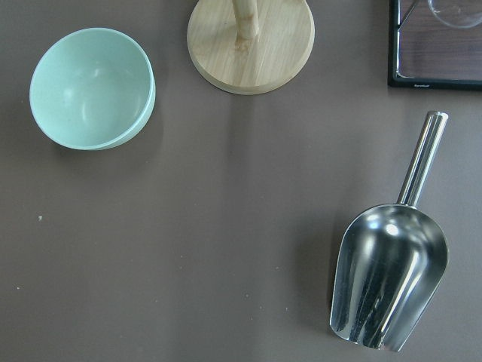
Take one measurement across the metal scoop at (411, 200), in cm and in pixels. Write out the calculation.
Physical size ≈ 23.7 cm
Edge pixels: (363, 345), (441, 112)
Size in pixels = √((441 - 363)² + (345 - 112)²) = 246 px
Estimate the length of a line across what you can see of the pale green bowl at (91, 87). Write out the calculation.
Physical size ≈ 13.6 cm
Edge pixels: (29, 89), (155, 89)
Size in pixels = 155 - 29 = 126 px
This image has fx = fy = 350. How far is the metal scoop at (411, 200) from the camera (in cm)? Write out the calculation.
Depth = focal length · physical size / size in pixels = 350 · 23.7 / 246 = 33.7 cm
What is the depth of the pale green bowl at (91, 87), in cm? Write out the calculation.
Depth = focal length · physical size / size in pixels = 350 · 13.6 / 126 = 37.8 cm
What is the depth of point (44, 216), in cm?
40.4
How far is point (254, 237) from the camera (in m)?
0.379
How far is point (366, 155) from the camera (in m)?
0.382
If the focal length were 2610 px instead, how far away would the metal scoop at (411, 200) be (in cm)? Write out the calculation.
Depth = focal length · physical size / size in pixels = 2610 · 23.7 / 246 = 251.5 cm
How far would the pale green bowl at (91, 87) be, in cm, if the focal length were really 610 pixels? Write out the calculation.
Depth = focal length · physical size / size in pixels = 610 · 13.6 / 126 = 65.8 cm
